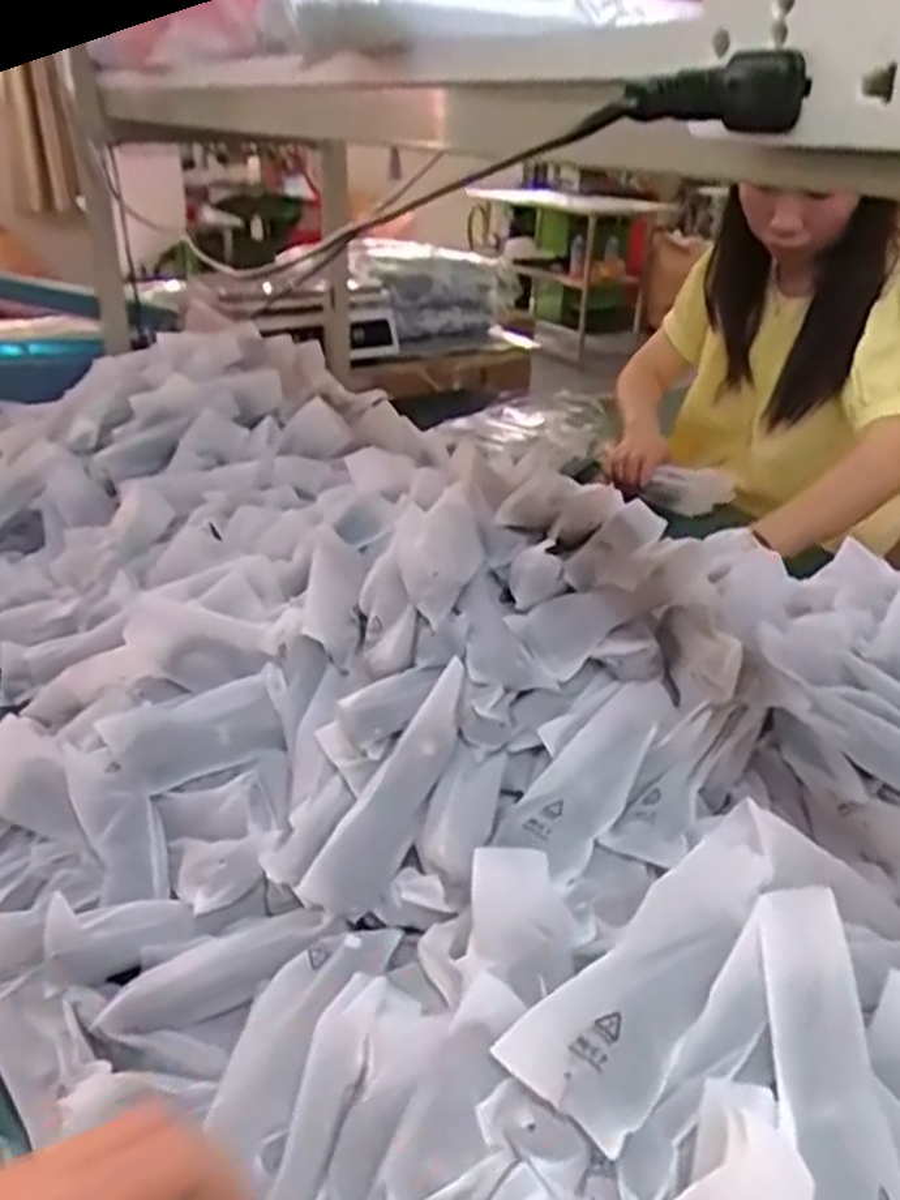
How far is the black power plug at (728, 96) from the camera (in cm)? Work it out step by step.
Edge pixels: (625, 91), (810, 91)
Actual size ≈ 4.7 cm
Size in the image = 810 - 625 = 185 px
Focal length ≈ 920 px
Depth = focal length · actual size / size in the image = 920 · 4.7 / 185 = 23.4 cm
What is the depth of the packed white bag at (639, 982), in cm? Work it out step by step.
Edge pixels: (768, 863), (551, 1106)
Actual size ≈ 14.9 cm
Size in the image = √((768 - 551)² + (1106 - 863)²) = 326 px
Depth = focal length · actual size / size in the image = 920 · 14.9 / 326 = 42.0 cm
